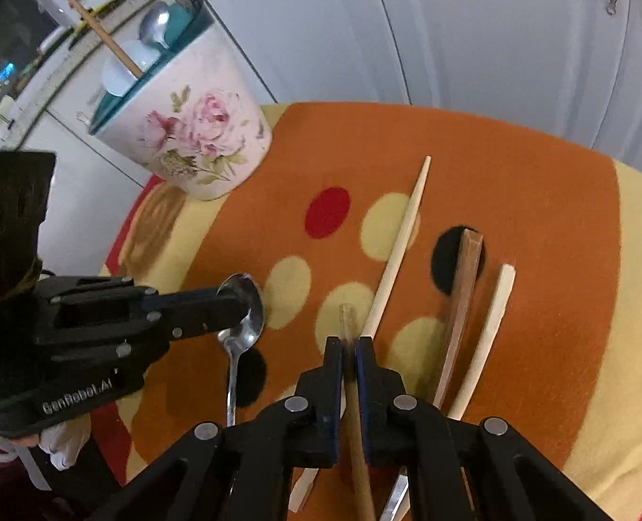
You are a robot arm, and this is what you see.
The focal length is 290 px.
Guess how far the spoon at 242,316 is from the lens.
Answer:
15.0 centimetres.
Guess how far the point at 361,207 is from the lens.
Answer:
16.2 centimetres.
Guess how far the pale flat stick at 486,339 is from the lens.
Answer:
10.5 centimetres.
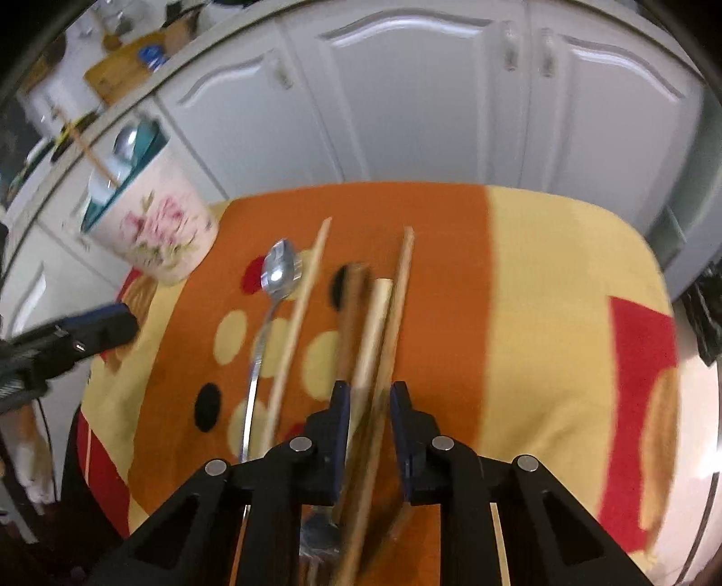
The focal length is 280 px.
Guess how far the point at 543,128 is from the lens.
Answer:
36.8 centimetres.
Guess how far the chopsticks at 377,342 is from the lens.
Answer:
14.9 centimetres.
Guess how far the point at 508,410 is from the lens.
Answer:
11.9 centimetres.
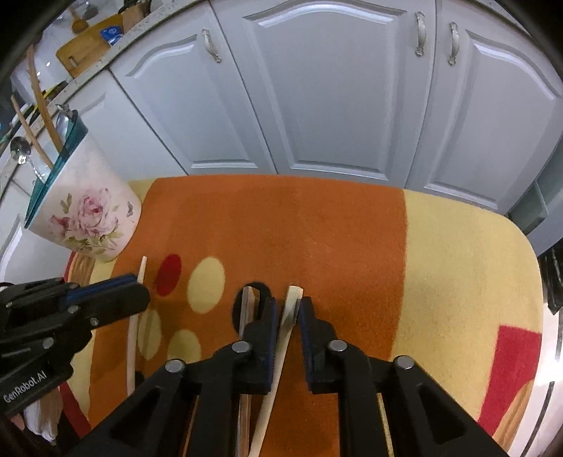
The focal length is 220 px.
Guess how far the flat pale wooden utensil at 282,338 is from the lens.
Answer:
11.7 centimetres.
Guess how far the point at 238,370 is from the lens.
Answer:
6.9 centimetres.
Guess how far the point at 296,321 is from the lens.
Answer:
12.2 centimetres.
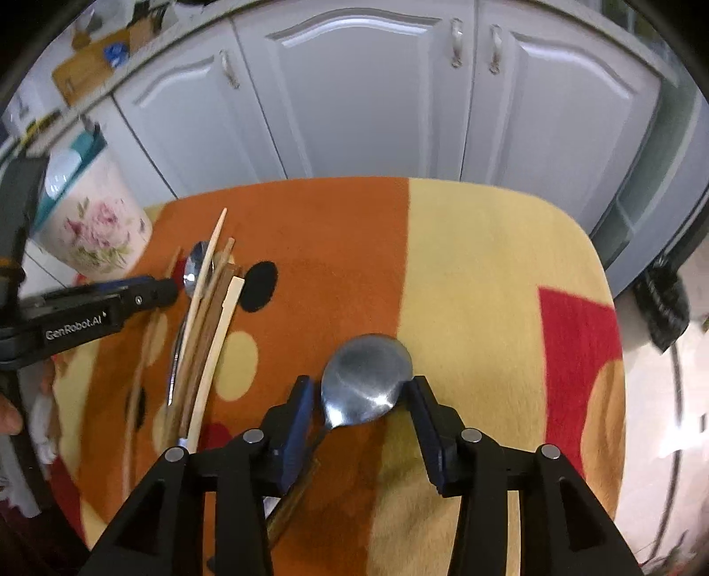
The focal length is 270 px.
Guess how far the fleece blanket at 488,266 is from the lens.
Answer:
14.9 centimetres.
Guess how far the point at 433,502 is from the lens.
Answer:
10.0 centimetres.
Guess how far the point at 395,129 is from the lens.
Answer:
47.9 centimetres.
